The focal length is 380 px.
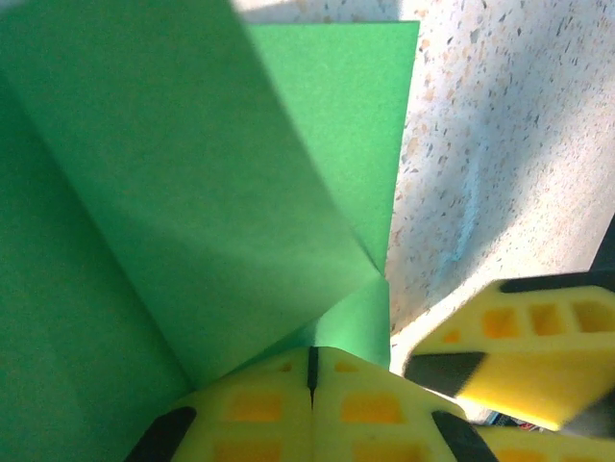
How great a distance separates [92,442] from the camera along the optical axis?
0.058 m

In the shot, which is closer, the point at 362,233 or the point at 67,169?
the point at 67,169

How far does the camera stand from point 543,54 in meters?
0.129

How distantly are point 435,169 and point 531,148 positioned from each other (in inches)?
3.14

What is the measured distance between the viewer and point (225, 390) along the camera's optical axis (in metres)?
0.069

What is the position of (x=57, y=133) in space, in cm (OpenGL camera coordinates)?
(-2.8, 1.1, -4.1)

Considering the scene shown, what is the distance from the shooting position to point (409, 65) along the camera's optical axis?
75 millimetres

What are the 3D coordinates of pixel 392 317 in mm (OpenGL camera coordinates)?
(28, -28, -121)

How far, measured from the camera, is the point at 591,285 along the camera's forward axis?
107 mm

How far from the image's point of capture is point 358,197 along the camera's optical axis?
3.24 inches

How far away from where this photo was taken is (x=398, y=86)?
0.075 m

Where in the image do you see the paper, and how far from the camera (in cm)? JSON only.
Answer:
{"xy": [192, 192], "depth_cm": 5.5}

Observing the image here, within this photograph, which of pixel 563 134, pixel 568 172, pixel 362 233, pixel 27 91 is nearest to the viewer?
pixel 27 91

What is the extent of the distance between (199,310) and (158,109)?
0.032m

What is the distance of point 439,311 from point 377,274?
0.215 feet

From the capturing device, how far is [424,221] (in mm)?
112

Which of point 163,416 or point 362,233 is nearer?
point 163,416

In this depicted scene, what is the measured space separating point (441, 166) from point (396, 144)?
3.0cm
